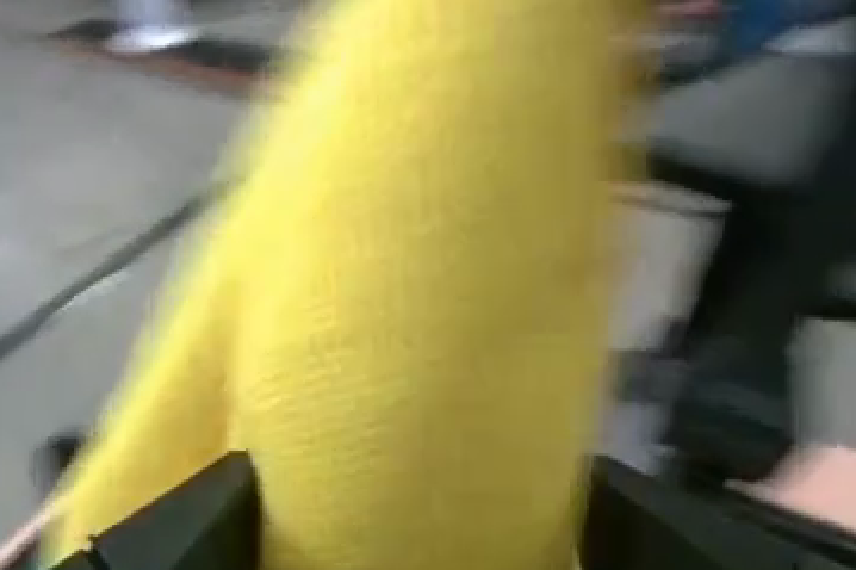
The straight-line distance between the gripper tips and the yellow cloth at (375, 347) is 3.0 cm.
